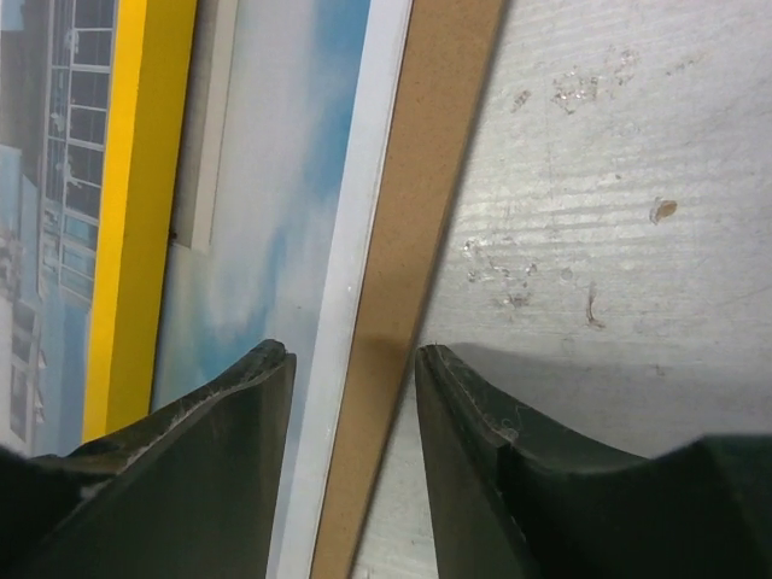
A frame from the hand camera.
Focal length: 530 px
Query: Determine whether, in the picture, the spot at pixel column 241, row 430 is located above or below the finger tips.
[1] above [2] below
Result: 2
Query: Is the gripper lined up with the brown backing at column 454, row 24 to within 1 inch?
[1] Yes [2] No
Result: 2
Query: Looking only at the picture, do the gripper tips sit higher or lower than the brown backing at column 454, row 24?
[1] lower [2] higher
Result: 1
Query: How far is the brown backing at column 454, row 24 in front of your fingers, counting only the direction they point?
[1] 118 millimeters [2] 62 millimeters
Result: 2
